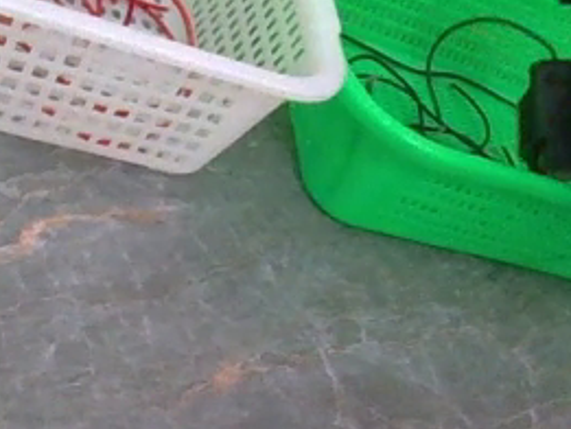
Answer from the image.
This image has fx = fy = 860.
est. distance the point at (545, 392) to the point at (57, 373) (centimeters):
29.5
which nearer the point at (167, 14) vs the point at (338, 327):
point at (338, 327)
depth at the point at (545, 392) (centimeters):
50.9
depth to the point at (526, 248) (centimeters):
54.5
